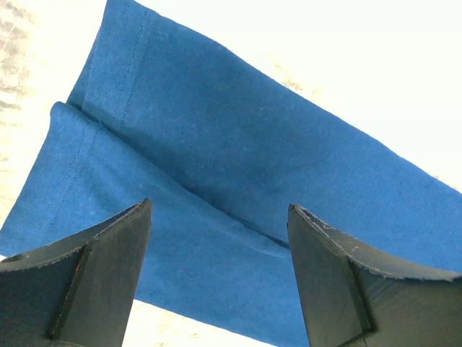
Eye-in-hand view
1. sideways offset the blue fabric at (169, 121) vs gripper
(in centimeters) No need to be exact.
3 left
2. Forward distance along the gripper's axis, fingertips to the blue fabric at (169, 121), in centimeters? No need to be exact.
6
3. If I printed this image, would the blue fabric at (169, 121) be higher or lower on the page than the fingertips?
higher
